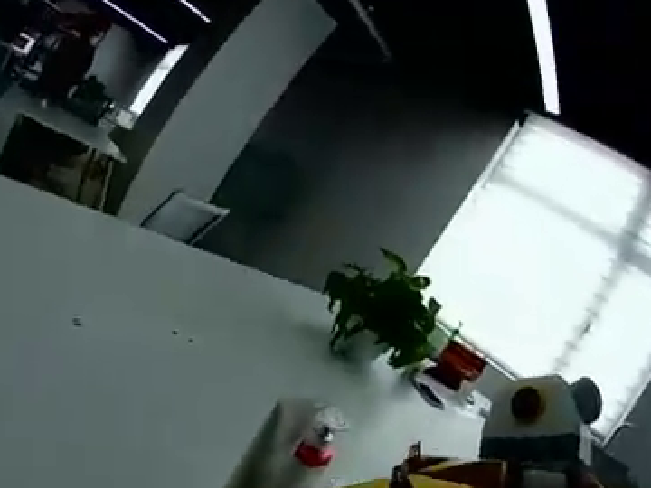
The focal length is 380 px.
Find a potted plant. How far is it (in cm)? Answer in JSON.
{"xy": [384, 313], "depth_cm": 108.6}
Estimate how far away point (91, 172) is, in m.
2.438
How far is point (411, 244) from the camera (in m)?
2.790
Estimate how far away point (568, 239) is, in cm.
240.0
